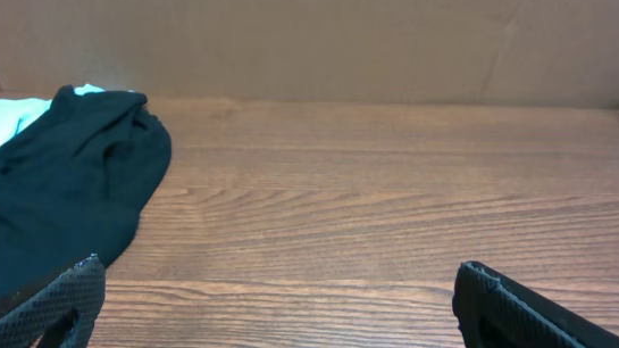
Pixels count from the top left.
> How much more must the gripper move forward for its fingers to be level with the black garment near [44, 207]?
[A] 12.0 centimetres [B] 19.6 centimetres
B
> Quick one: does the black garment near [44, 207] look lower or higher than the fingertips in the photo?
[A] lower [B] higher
B
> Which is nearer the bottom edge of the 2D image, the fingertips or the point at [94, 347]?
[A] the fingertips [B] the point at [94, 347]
B
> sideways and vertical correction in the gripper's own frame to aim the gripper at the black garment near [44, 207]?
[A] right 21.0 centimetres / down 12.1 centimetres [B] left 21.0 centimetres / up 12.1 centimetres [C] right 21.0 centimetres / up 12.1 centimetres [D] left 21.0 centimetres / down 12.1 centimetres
D
